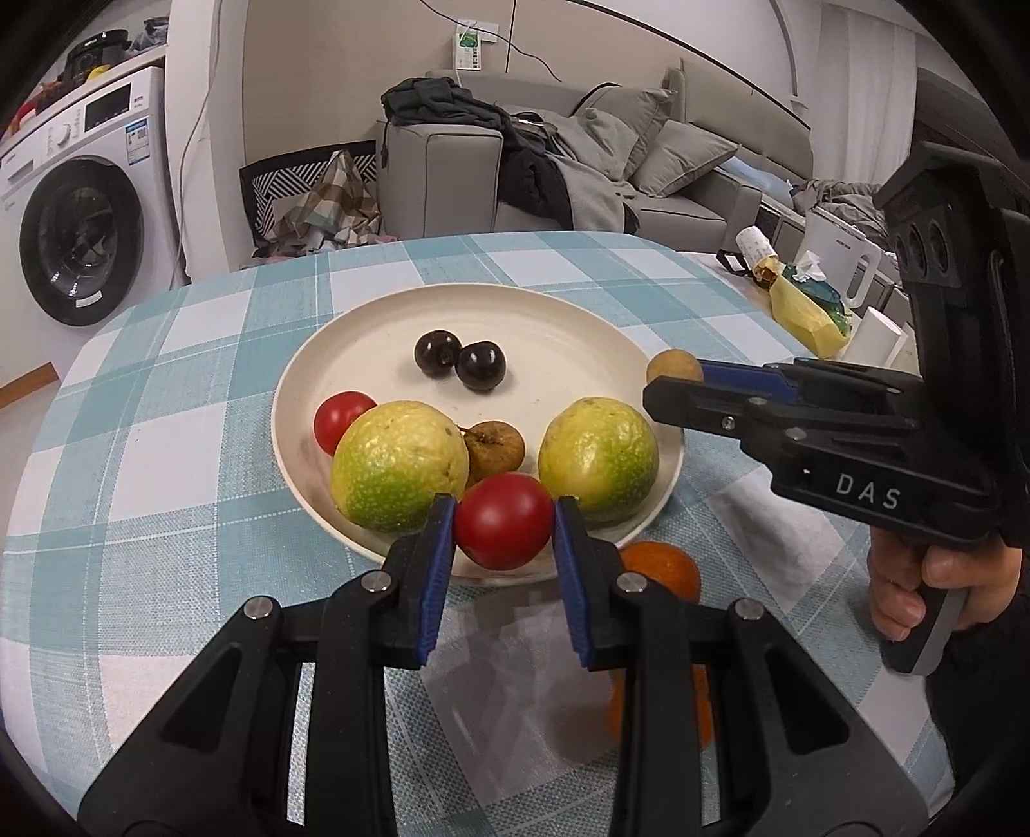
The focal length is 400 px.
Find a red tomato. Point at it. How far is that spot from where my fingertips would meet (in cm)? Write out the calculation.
Where the fingertips would meet: at (501, 507), depth ≈ 13.1 cm
Red tomato: at (504, 521), depth ≈ 10.5 cm
Forward = object depth - fingertip depth = 10.5 - 13.1 = -2.6 cm
Right of the fingertips ≈ 0.1 cm
Down from the fingertips ≈ -0.3 cm
Total distance = √(forward² + right² + down²) = √((-2.6)² + 0.1² + (-0.3)²) = 2.6 cm
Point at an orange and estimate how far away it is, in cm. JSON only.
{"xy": [666, 566], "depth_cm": 10.9}
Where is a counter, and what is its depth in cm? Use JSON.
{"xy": [194, 514], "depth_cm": 13.6}
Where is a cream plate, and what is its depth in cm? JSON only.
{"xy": [322, 386], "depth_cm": 19.1}
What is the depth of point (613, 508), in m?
0.13
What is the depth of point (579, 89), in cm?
125.4
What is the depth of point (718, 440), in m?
0.21
